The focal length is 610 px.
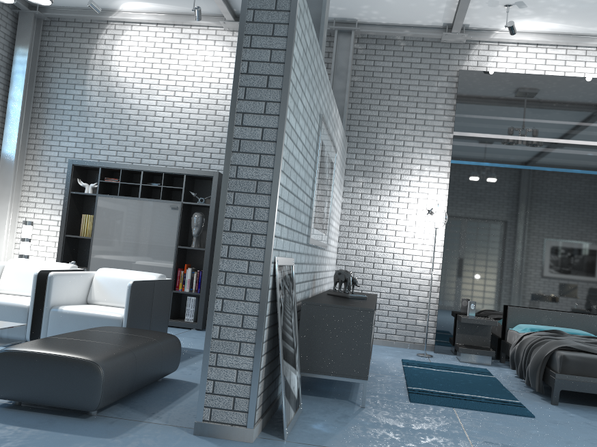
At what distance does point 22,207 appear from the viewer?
830 centimetres

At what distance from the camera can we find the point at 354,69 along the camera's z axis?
7.80 metres

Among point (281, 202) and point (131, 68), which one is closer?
point (281, 202)

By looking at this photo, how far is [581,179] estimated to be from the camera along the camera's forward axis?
7.17 metres

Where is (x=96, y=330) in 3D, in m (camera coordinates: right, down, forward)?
(-1.38, 0.74, 4.19)

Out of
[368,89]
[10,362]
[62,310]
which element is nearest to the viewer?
[10,362]

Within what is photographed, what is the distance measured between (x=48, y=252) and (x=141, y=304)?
367 centimetres

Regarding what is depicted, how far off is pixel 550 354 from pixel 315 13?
3.44 metres

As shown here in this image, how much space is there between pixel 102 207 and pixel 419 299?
160 inches

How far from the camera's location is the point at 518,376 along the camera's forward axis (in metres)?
6.14

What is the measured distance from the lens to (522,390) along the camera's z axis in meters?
5.40

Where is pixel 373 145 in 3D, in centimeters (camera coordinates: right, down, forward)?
(95, -100, 770)

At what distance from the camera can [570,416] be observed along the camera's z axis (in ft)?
14.7

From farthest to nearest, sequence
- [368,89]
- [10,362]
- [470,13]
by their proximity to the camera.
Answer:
[368,89]
[470,13]
[10,362]

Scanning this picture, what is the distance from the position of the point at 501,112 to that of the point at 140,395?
5.49 metres

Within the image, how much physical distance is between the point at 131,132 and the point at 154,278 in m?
3.19

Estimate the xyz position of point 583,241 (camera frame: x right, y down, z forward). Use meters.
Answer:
(3.39, 0.22, 7.11)

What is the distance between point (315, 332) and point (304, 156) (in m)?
1.22

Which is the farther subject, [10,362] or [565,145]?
[565,145]

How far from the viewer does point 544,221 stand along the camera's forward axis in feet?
23.6

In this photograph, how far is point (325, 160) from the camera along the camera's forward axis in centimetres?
524

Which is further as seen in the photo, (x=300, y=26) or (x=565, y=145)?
(x=565, y=145)

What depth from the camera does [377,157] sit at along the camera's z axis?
25.2 feet
